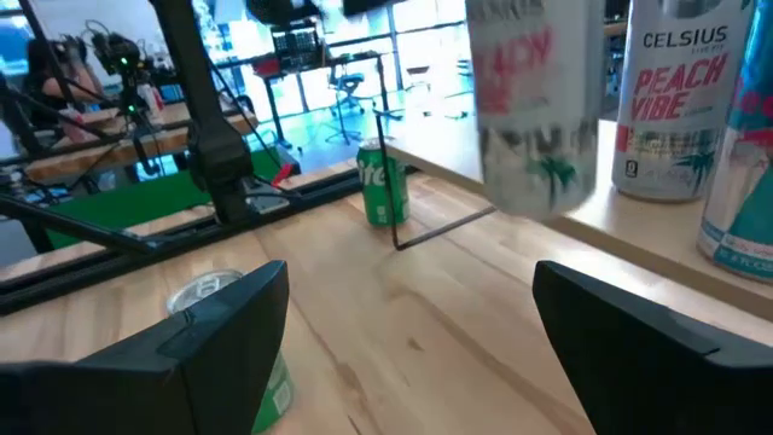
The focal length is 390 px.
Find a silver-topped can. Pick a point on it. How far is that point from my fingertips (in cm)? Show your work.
Where the fingertips would meet: pixel (423, 283), depth ≈ 10.9 cm
Silver-topped can: pixel (535, 36), depth ≈ 16.1 cm
Ahead = object depth − fingertip depth = 16.1 − 10.9 = 5.2 cm
Right of the fingertips ≈ 5.1 cm
Down from the fingertips ≈ -9.2 cm
Straight-line distance = √(ahead² + right² + down²) = √(5.2² + 5.1² + (-9.2)²) = 11.7 cm
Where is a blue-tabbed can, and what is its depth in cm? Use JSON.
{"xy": [737, 225], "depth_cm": 17.5}
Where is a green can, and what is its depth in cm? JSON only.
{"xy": [368, 156], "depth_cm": 51.8}
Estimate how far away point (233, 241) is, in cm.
60.6
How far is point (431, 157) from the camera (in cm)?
38.6
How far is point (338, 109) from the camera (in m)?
4.285
